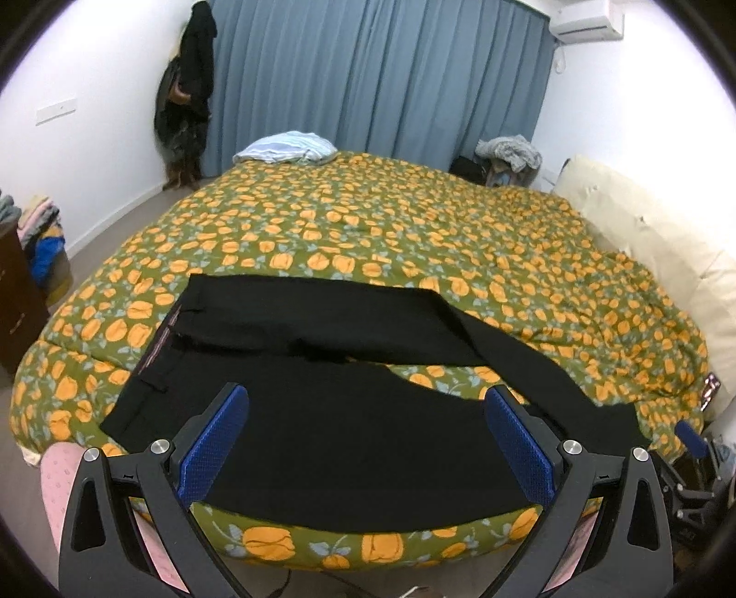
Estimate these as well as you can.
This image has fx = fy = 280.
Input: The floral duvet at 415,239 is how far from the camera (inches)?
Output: 31.6
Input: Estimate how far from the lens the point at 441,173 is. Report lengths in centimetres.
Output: 152.7
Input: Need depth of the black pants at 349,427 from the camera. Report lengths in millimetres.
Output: 317
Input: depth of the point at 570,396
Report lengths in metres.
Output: 0.412
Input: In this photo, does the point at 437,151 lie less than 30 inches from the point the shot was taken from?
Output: nope
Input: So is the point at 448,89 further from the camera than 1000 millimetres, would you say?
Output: yep
